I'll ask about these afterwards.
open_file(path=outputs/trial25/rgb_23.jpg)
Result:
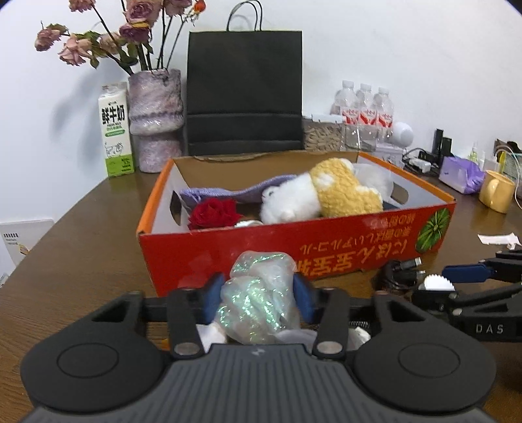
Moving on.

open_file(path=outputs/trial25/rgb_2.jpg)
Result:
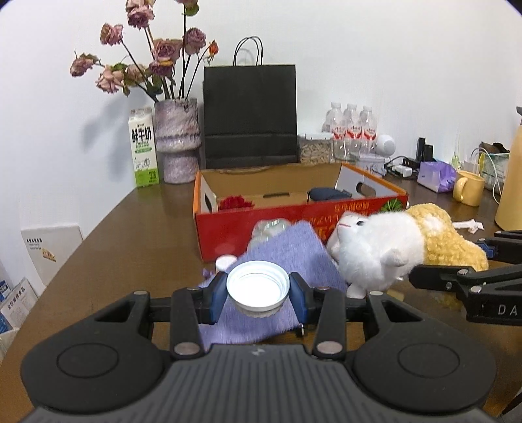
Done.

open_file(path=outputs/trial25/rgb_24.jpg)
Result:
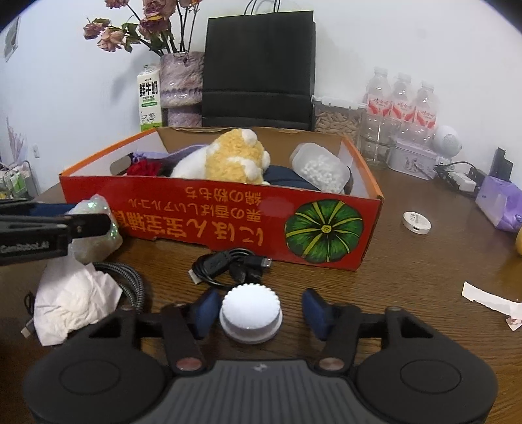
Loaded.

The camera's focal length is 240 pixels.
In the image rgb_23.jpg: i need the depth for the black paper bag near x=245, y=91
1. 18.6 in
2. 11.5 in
1.
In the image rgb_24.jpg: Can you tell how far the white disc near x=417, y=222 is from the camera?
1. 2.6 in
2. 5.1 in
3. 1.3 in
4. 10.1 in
4.
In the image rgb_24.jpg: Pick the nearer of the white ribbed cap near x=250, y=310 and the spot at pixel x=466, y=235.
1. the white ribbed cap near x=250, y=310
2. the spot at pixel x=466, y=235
1.
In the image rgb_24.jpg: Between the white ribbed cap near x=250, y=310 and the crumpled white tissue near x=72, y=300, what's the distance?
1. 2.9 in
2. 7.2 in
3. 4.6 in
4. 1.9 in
3.
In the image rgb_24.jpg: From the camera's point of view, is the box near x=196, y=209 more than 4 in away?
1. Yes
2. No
1.
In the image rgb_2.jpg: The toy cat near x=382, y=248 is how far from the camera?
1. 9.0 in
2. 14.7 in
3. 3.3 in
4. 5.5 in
4.
